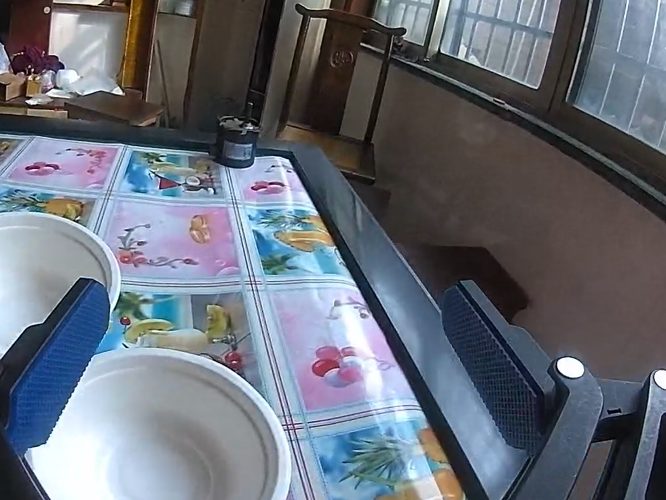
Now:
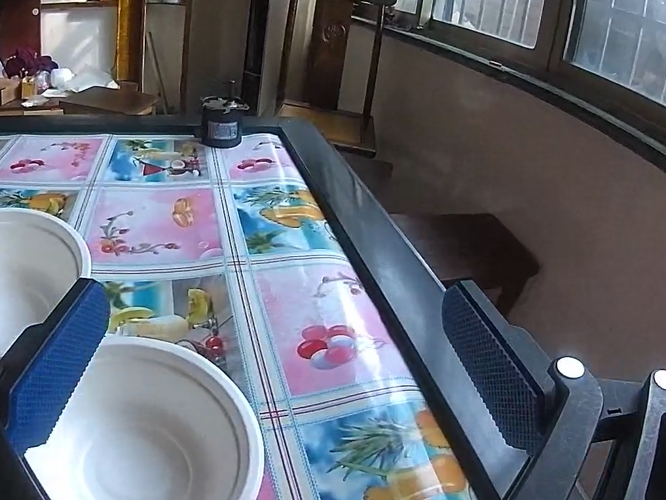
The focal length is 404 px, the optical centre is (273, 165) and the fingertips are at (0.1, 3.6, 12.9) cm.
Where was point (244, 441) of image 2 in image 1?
[272, 451]
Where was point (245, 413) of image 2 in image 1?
[273, 425]
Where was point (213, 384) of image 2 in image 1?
[241, 396]
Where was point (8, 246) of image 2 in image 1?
[31, 251]
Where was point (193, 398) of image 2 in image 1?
[219, 408]
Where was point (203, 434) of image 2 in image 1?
[228, 444]
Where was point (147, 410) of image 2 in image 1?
[172, 419]
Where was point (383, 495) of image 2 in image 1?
out of view
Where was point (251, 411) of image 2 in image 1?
[278, 424]
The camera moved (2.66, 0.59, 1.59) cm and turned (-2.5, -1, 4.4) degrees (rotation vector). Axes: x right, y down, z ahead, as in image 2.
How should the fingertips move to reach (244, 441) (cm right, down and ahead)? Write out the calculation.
Same point in image 1: (272, 451)
Lens distortion: too large to triangulate
Depth by eye ≈ 15.6 cm
Right of the camera ≈ -1.4 cm
Down from the camera ≈ 12.8 cm
From the fingertips = (right, down, depth) - fingertips = (-1.4, 12.8, 15.6) - (0.1, 3.6, 12.9) = (-1.5, 9.2, 2.7) cm
Would the fingertips close on that exact spot? no
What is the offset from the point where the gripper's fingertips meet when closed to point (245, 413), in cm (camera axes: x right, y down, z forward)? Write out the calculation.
Same point in image 1: (273, 425)
Lens distortion: too large to triangulate
Depth by eye ≈ 16.7 cm
Right of the camera ≈ -1.4 cm
Down from the camera ≈ 11.9 cm
From the fingertips = (right, down, depth) - fingertips = (-1.4, 11.9, 16.7) - (0.1, 3.6, 12.9) = (-1.5, 8.3, 3.8) cm
Would the fingertips close on that exact spot? no
